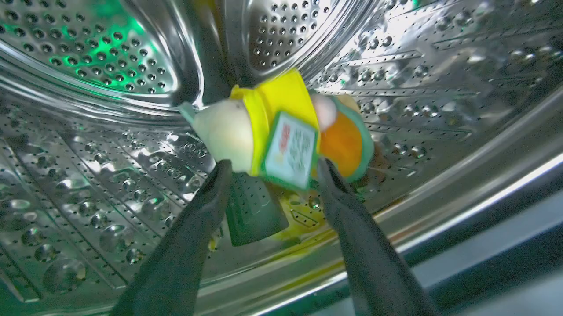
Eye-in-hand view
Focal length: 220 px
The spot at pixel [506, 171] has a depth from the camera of 99 mm.
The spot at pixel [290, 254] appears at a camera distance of 126 mm.
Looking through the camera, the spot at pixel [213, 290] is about 111 mm away.
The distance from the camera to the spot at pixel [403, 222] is 117 mm.
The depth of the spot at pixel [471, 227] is 97 mm.
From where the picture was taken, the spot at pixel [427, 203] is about 118 mm away.
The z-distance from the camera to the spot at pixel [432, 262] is 99 mm.
